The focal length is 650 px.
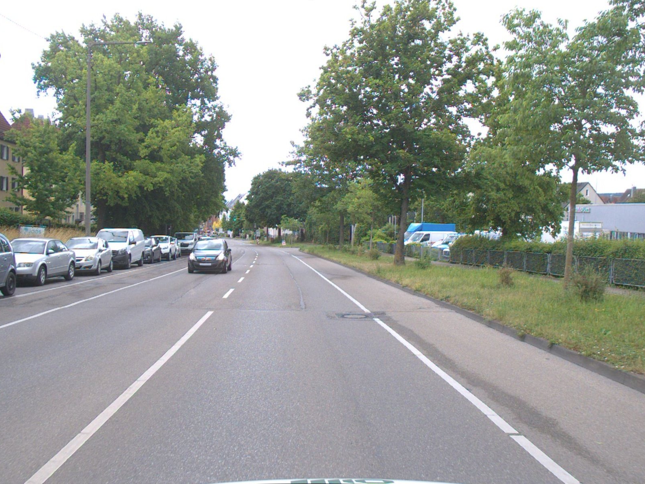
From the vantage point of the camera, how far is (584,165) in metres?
12.7

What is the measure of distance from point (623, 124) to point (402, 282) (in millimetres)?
9576

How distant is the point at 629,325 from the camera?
9.65 metres

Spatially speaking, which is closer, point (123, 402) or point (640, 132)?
point (123, 402)

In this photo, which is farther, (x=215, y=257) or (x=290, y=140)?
(x=290, y=140)

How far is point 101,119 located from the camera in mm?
45878

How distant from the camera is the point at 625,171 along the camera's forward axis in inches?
536

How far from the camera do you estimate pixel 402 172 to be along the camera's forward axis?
3062 centimetres

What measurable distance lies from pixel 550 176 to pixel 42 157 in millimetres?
27810

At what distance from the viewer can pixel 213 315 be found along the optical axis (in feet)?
42.8

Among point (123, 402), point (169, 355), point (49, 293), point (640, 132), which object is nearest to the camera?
point (123, 402)

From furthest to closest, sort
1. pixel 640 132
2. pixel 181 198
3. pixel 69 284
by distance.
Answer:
pixel 181 198 → pixel 69 284 → pixel 640 132

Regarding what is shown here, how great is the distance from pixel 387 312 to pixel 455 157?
15.6 metres

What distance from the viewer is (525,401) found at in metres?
6.41

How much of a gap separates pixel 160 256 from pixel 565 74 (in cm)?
3098

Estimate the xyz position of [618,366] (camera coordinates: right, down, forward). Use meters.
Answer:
(3.47, 1.39, 7.71)

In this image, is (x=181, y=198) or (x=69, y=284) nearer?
(x=69, y=284)

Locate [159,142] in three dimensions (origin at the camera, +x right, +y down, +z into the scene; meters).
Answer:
(-12.14, -7.06, 48.07)

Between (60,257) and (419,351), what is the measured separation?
1596 cm

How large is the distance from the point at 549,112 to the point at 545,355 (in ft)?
17.6

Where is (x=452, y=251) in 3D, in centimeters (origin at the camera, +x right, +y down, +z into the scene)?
(825, 56, 4149)

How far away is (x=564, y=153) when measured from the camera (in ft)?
41.3

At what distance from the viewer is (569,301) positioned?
1254 cm
